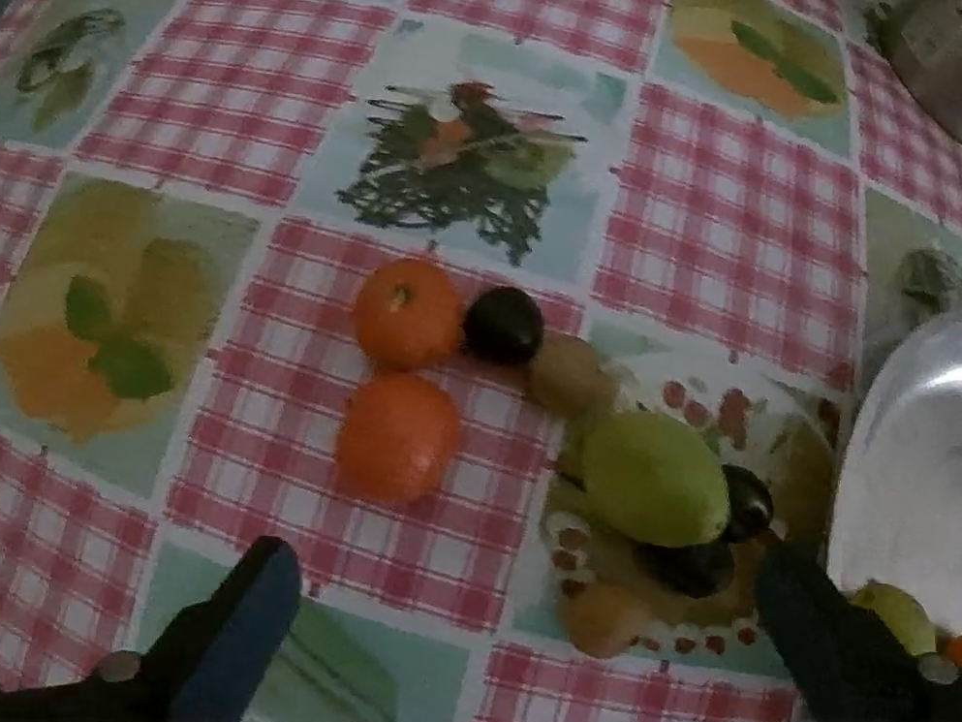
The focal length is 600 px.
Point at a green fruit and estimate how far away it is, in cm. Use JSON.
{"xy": [655, 484], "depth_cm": 16.6}
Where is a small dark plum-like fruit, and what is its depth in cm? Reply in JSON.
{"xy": [504, 326], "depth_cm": 19.4}
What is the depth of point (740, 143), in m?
0.254
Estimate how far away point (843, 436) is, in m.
0.222
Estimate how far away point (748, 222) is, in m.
0.241
